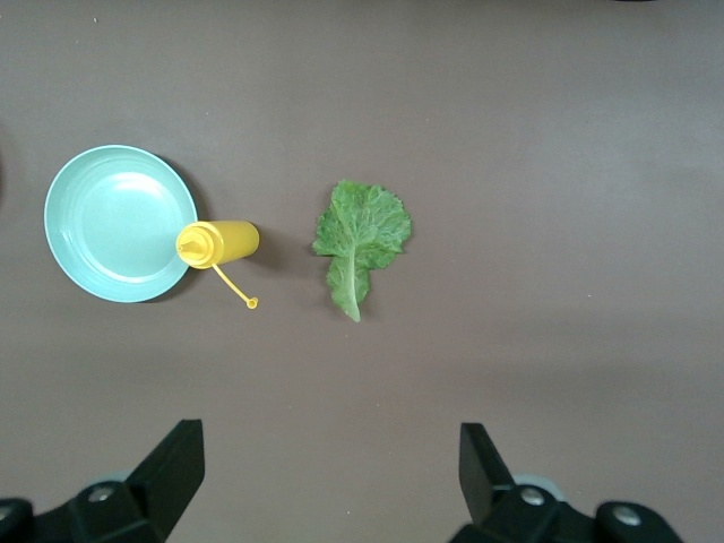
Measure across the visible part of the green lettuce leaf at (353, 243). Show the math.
Real size ≈ 14.1 cm
Edges: (328, 285), (385, 190)
Size in pixels = √((385 - 328)² + (285 - 190)²) = 111 px
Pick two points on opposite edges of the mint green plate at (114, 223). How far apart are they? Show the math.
Real size ≈ 19.9 cm
Edges: (103, 299), (134, 147)
Size in pixels = √((134 - 103)² + (299 - 147)²) = 155 px
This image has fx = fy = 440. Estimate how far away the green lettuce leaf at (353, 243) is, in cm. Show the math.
Distance = focal length · real size / size in pixels = 440 · 14.1 / 111 = 55.9 cm
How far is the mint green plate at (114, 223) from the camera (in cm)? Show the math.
Distance = focal length · real size / size in pixels = 440 · 19.9 / 155 = 56.5 cm
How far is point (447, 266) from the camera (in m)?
0.570
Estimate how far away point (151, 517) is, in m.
0.114
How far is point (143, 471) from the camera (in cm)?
11.6
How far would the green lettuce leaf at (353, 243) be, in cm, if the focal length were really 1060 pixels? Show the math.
Distance = focal length · real size / size in pixels = 1060 · 14.1 / 111 = 134.6 cm
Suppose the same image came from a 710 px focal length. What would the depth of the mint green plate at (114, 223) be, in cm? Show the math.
Distance = focal length · real size / size in pixels = 710 · 19.9 / 155 = 91.2 cm
